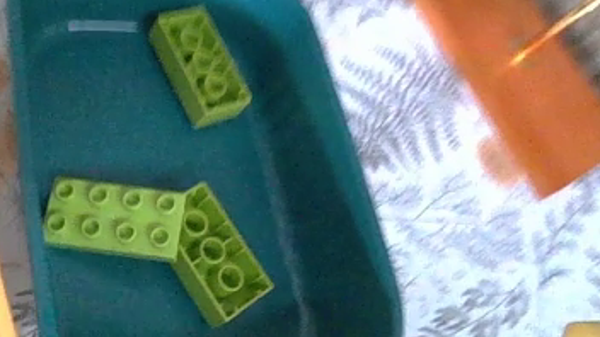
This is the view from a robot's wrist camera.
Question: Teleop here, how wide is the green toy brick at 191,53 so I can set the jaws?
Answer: 1.5 in

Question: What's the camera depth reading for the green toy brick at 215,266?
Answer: 13.1 in

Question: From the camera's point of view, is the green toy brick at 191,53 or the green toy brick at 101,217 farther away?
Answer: the green toy brick at 191,53

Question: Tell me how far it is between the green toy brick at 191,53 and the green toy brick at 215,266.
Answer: 4.9 in

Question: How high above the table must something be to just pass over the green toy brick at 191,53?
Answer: 1.0 in

